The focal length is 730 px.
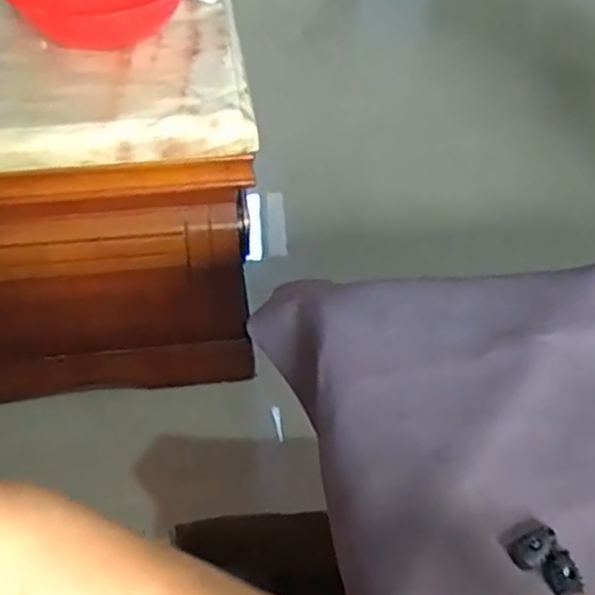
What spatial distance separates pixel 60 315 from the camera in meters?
1.088

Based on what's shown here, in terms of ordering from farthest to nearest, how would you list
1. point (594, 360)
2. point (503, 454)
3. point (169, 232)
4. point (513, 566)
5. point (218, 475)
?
point (218, 475)
point (169, 232)
point (594, 360)
point (503, 454)
point (513, 566)

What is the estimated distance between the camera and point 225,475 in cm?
115.0

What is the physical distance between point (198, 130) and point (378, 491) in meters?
0.568

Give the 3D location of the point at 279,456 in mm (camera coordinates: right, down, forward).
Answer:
(-31, 252, 1149)

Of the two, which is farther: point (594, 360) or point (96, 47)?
point (96, 47)

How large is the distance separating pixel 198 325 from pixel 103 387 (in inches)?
8.07

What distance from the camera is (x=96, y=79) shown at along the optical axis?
945mm

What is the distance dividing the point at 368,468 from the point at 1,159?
2.039 ft

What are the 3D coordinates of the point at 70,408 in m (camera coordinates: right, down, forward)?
(-0.374, 0.181, 1.178)

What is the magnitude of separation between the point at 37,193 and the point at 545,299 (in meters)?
0.632

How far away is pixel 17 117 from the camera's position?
87.7 cm

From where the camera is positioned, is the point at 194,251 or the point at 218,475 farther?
the point at 218,475

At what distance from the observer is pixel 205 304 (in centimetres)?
110.2

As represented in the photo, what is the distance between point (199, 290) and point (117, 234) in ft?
0.536

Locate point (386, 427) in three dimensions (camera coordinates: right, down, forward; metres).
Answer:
(0.057, 0.085, 0.477)

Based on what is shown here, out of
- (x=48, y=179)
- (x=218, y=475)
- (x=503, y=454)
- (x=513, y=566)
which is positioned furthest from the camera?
(x=218, y=475)

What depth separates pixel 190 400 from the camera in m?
1.194

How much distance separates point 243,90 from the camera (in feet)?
3.079

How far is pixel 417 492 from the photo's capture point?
0.445 meters

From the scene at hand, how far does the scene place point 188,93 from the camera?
3.014 ft

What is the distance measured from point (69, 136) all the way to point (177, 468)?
21.44 inches

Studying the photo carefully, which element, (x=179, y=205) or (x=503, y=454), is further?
(x=179, y=205)
